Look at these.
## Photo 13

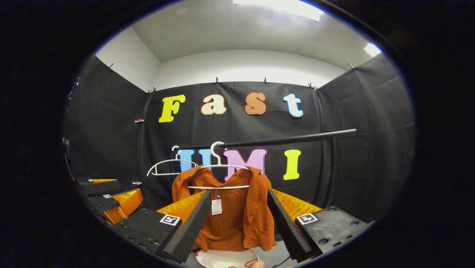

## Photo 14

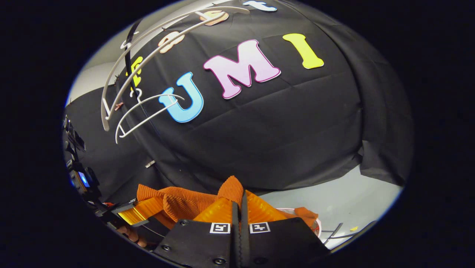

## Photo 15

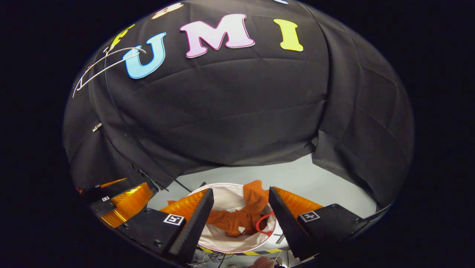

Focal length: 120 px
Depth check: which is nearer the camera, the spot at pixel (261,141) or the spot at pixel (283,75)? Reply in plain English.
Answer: Pretty sure it's the spot at pixel (283,75).
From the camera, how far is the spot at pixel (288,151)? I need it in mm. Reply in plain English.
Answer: Approximately 888 millimeters.
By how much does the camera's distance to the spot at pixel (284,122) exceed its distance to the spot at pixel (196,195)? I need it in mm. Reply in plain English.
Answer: 567 millimeters farther.
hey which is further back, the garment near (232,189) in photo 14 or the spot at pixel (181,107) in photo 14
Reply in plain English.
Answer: The spot at pixel (181,107) in photo 14 is further.
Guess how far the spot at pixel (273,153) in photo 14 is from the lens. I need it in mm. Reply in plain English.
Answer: 660 millimeters, roughly.
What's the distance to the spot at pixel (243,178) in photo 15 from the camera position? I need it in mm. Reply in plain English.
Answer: Around 937 millimeters.
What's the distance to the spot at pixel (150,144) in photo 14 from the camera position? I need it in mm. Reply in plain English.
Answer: 762 millimeters.
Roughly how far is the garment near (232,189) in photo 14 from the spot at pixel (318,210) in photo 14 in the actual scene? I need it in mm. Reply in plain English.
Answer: Around 890 millimeters.
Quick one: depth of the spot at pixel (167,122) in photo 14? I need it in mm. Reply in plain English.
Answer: I'd say 705 millimeters.
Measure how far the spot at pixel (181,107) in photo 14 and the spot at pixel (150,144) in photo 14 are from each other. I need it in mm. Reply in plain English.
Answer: Roughly 475 millimeters in a straight line.
